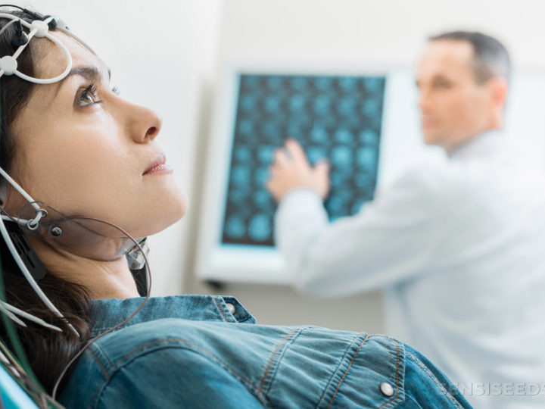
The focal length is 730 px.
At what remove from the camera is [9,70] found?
0.68 meters

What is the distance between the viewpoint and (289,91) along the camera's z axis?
2.00 metres

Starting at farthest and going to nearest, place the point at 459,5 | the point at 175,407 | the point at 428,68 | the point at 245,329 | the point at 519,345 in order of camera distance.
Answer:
the point at 459,5 > the point at 428,68 > the point at 519,345 > the point at 245,329 > the point at 175,407

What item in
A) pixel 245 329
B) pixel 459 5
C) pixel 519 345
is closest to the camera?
pixel 245 329

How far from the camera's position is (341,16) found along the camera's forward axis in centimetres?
206

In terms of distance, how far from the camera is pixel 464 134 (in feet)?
5.41

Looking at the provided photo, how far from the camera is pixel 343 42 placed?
6.72 feet

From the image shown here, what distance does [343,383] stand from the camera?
0.64m

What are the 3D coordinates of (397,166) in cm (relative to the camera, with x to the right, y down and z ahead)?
(32, -10, 190)

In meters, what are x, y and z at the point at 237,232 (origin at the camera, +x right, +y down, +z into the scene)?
(-0.09, 0.07, 1.94)

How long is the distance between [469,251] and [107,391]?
106cm

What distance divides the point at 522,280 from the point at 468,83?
1.49ft

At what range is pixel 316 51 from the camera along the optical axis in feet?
6.77

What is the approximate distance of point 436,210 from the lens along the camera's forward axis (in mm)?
1485

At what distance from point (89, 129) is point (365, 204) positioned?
4.00 ft

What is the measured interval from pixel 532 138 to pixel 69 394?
156 centimetres

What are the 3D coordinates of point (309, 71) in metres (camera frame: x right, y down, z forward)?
(0.10, -0.36, 1.99)

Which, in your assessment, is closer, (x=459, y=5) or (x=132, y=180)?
(x=132, y=180)

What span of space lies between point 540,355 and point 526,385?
0.23 ft

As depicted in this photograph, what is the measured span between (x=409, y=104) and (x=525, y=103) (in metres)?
0.28

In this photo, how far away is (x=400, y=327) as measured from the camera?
5.22ft

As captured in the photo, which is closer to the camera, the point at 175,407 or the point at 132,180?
the point at 175,407

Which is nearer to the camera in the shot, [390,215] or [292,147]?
[390,215]
